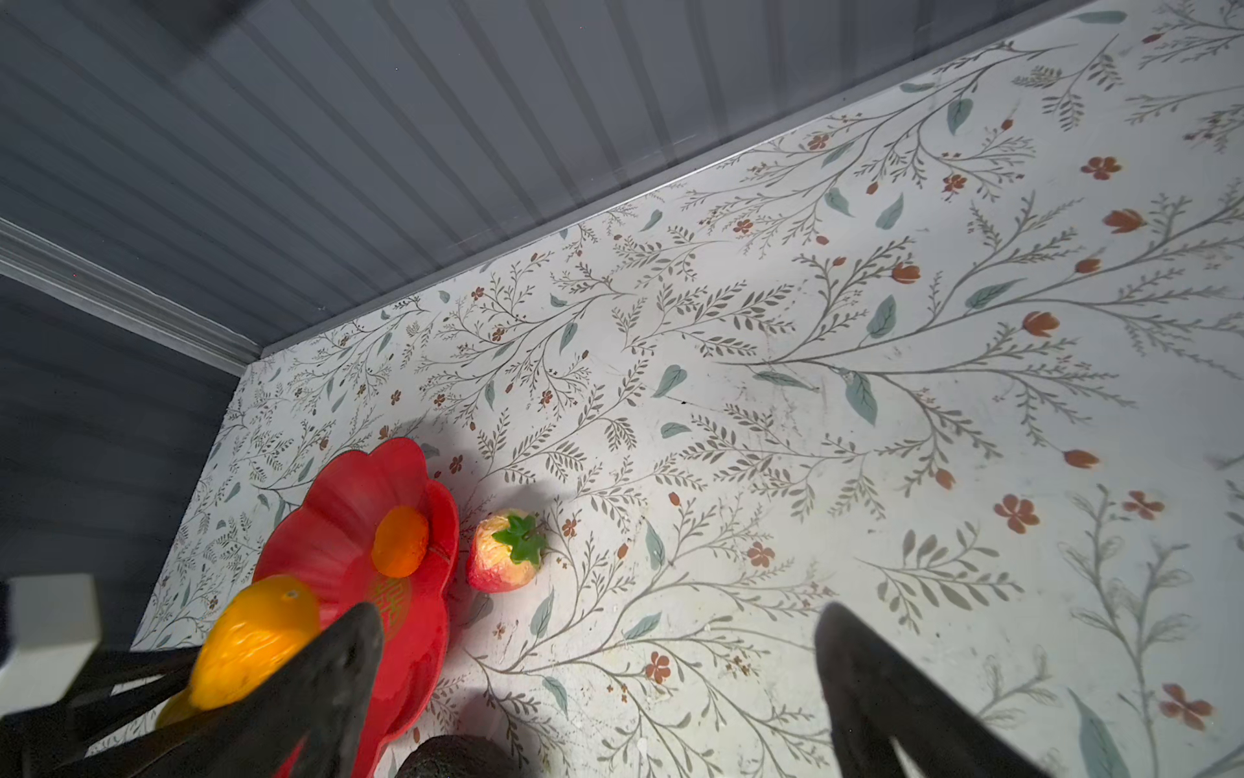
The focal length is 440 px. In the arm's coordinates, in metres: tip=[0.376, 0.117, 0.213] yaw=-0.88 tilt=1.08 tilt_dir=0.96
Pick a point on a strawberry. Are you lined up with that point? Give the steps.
Strawberry: at (507, 544)
Where the gripper would land if it went straight down: (754, 649)
Error right in the picture ≈ -0.144 m
Error up in the picture ≈ 0.059 m
Picture right, in the arm's axes = (cos(yaw), sin(yaw)) = (cos(-0.88), sin(-0.88)) = (0.637, -0.771)
Picture up, in the arm's axes = (-sin(yaw), cos(yaw)) = (0.771, 0.637)
Move = error right * picture right + error up * picture up = -0.144 * (0.637, -0.771) + 0.059 * (0.771, 0.637) = (-0.046, 0.149) m
Target = tip + move = (0.376, 0.117) + (-0.046, 0.149) = (0.330, 0.266) m
Length of the move = sqrt((-0.046)^2 + 0.149^2) = 0.156 m
Lined up (within 0.02 m)? 0.156 >= 0.02, so no
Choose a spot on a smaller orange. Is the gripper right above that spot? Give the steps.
Smaller orange: at (399, 546)
Where the gripper would land if it went straight down: (754, 649)
Error right in the picture ≈ -0.262 m
Error up in the picture ≈ 0.071 m
Picture right, in the arm's axes = (cos(yaw), sin(yaw)) = (cos(-0.88), sin(-0.88)) = (0.637, -0.771)
Picture up, in the arm's axes = (-sin(yaw), cos(yaw)) = (0.771, 0.637)
Move = error right * picture right + error up * picture up = -0.262 * (0.637, -0.771) + 0.071 * (0.771, 0.637) = (-0.112, 0.247) m
Target = tip + move = (0.376, 0.117) + (-0.112, 0.247) = (0.264, 0.364) m
Length of the move = sqrt((-0.112)^2 + 0.247^2) = 0.271 m
Lined up (within 0.02 m)? 0.271 >= 0.02, so no
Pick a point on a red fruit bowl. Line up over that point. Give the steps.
Red fruit bowl: at (317, 549)
Where the gripper would land if it went straight down: (754, 649)
Error right in the picture ≈ -0.386 m
Error up in the picture ≈ 0.083 m
Picture right, in the arm's axes = (cos(yaw), sin(yaw)) = (cos(-0.88), sin(-0.88)) = (0.637, -0.771)
Picture up, in the arm's axes = (-sin(yaw), cos(yaw)) = (0.771, 0.637)
Move = error right * picture right + error up * picture up = -0.386 * (0.637, -0.771) + 0.083 * (0.771, 0.637) = (-0.182, 0.350) m
Target = tip + move = (0.376, 0.117) + (-0.182, 0.350) = (0.194, 0.467) m
Length of the move = sqrt((-0.182)^2 + 0.350^2) = 0.394 m
Lined up already (within 0.02 m)? 0.394 >= 0.02, so no
